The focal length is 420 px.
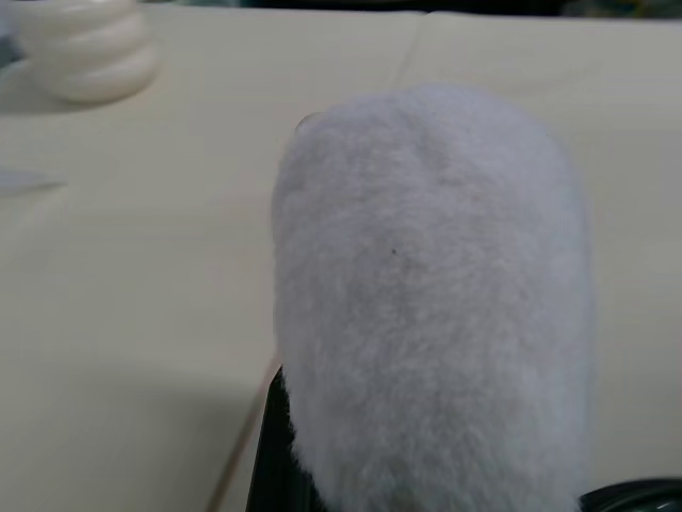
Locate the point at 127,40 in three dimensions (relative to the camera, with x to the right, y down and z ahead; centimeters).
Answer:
(-17.4, -18.2, 34.2)

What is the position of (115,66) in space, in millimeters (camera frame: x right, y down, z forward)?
(-181, -158, 338)

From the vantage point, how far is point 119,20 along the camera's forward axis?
33.3 cm

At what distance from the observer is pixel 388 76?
1.203 ft

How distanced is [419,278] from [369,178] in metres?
0.01

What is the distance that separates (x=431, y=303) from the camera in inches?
1.93

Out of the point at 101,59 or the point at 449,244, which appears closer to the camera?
the point at 449,244

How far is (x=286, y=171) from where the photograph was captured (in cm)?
6.4

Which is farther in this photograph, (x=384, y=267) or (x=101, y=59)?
(x=101, y=59)

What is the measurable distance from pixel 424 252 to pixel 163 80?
0.41m

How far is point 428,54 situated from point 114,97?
11.19 inches

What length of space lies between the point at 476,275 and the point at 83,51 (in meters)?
0.38

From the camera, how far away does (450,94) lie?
0.198ft

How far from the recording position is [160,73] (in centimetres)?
39.4

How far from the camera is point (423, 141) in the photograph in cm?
5.6

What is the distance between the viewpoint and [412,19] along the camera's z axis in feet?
1.54

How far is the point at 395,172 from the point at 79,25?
14.27 inches

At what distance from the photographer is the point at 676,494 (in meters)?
0.13

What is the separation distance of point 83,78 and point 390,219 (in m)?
0.37

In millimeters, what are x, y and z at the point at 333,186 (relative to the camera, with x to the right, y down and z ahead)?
(-1, -10, 57)
